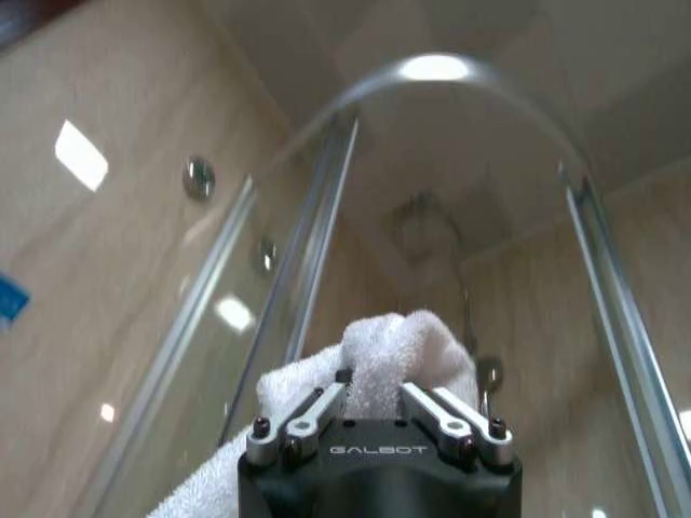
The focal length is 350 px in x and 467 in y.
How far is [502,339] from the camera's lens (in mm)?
1270

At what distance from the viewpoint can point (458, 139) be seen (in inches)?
47.95

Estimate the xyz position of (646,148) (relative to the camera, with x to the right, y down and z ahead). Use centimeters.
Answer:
(95.8, -28.5, 113.5)

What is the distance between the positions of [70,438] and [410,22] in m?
1.153

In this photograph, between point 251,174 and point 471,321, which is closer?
point 251,174

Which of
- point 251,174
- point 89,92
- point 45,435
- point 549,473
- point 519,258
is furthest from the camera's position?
point 519,258

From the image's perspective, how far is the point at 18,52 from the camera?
74.3cm

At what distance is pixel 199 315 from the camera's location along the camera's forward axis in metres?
0.858

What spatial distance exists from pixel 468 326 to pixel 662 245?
62.7cm

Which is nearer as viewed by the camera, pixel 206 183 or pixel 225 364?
pixel 225 364

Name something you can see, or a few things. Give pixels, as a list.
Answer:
- towel [400,345]

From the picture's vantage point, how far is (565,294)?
1204 mm

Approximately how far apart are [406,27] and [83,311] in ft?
3.382

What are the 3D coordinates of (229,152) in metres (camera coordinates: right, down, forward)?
(-0.387, -0.273, 1.129)

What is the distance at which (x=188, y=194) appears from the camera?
3.192 feet

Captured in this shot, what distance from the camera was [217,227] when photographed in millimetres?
1020

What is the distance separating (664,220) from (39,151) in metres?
1.675

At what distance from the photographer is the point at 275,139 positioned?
4.320ft
